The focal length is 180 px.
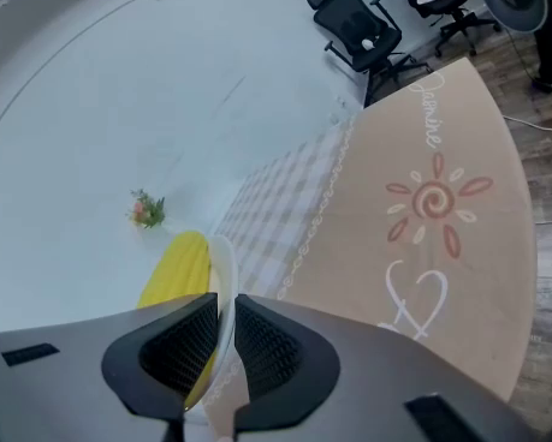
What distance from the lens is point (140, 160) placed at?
696 millimetres

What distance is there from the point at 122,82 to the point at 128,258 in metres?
0.994

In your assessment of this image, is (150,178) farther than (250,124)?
No

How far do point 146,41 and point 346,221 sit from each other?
144.3 centimetres

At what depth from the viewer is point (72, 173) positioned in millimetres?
534

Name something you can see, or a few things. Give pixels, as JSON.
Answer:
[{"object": "tablecloth", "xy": [437, 231]}, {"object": "plate", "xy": [225, 280]}, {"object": "corn", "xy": [176, 269]}]

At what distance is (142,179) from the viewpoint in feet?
2.326

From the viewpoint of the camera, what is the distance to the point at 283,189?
421mm

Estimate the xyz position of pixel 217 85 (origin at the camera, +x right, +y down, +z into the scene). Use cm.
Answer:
(-30.6, -78.3, 84.1)

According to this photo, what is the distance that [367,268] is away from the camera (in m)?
0.172

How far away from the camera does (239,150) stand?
0.929 metres

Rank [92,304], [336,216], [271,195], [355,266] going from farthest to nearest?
[92,304]
[271,195]
[336,216]
[355,266]

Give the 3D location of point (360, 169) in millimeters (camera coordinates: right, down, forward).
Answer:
(120, -69, 249)

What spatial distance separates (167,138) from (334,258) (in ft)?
3.039

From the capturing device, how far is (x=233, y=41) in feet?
2.854

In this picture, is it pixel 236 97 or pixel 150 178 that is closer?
pixel 150 178

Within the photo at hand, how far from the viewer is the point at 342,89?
4.629ft

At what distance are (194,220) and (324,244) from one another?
0.770 metres
